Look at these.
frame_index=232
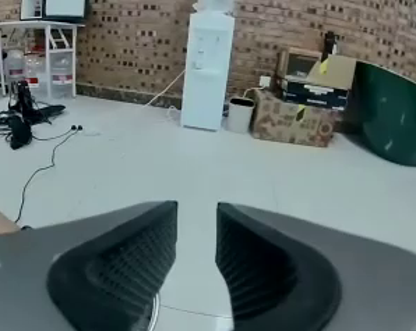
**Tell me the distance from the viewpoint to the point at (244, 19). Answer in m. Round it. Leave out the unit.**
1.4

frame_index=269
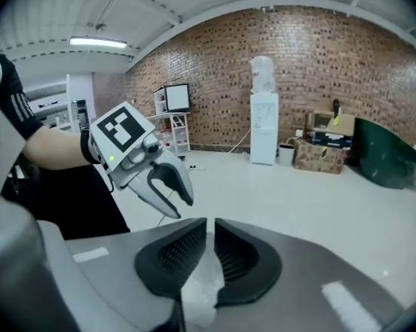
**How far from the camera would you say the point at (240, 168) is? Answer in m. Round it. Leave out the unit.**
1.3

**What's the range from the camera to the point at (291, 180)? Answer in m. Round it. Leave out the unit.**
0.9

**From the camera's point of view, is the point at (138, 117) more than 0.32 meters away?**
no

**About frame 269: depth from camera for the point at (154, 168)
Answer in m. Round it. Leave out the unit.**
0.2

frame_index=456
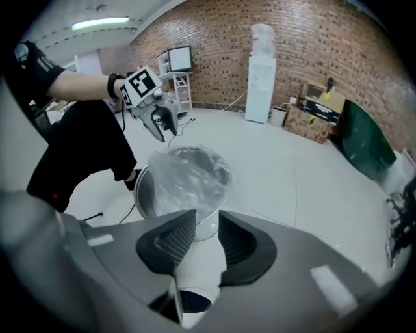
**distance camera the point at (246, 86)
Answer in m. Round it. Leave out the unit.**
1.3

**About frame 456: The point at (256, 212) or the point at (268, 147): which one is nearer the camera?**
point at (256, 212)

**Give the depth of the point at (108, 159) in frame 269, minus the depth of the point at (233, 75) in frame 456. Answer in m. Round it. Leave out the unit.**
-1.1

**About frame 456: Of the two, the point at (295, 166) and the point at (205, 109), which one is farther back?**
point at (205, 109)

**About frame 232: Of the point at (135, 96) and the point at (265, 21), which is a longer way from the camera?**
point at (135, 96)

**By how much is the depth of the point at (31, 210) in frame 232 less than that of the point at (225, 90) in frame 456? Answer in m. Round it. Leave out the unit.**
0.8

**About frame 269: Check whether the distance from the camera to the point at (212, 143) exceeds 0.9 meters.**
yes

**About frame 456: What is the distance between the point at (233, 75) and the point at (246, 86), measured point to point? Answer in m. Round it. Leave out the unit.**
0.3

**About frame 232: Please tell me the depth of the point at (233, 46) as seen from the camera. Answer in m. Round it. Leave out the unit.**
1.6

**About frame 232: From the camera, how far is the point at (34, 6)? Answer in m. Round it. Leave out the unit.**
1.2

